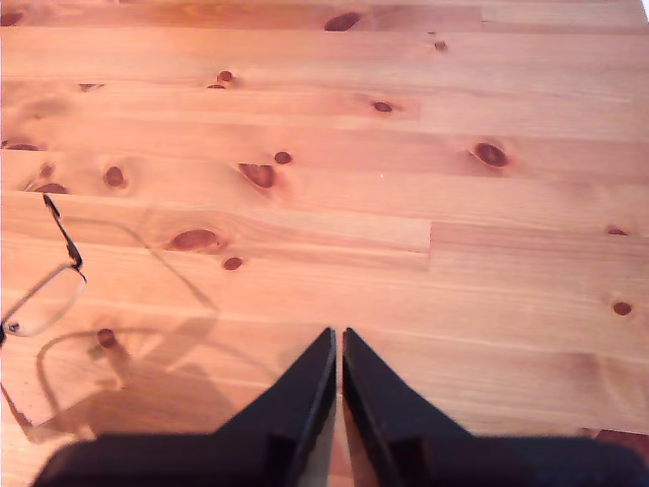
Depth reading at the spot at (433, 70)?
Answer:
459 millimetres
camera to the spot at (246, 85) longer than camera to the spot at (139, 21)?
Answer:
no
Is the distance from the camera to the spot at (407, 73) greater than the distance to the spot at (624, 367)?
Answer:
yes
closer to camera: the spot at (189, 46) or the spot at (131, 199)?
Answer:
the spot at (131, 199)
